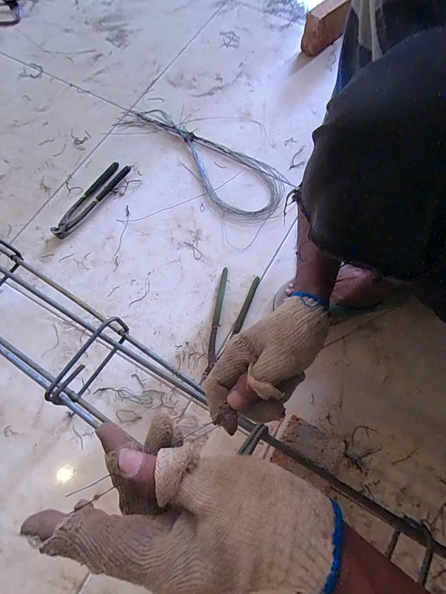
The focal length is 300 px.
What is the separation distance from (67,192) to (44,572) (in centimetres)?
68.6

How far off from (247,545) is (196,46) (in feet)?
3.499

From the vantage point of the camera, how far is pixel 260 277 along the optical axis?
0.614 meters

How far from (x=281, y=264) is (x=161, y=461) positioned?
1.615 ft

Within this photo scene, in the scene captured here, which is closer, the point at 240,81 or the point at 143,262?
the point at 143,262

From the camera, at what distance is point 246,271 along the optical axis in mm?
618

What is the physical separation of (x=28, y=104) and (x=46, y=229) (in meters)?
0.349

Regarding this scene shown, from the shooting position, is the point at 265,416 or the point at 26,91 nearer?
the point at 265,416

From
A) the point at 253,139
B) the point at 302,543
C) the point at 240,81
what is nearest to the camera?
the point at 302,543

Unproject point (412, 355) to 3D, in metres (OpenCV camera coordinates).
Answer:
(0.345, 0.107, 0.545)

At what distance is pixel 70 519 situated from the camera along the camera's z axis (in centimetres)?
16.7

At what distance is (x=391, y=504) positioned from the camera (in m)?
0.476

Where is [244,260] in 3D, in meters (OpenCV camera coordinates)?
(0.044, -0.075, 0.624)

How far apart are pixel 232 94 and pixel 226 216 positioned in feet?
1.192

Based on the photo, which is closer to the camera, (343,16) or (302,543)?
(302,543)

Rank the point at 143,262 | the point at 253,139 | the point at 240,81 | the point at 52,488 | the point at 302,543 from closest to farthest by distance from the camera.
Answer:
1. the point at 302,543
2. the point at 52,488
3. the point at 143,262
4. the point at 253,139
5. the point at 240,81

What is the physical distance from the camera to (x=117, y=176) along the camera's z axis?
26.60 inches

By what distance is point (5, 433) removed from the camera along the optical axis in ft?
1.689

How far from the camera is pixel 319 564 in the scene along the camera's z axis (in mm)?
169

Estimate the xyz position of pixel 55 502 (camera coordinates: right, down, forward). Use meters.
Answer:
(-0.267, 0.327, 0.478)

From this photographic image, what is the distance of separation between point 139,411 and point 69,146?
0.621 metres

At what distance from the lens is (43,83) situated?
745mm

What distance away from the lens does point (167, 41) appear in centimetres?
84.4
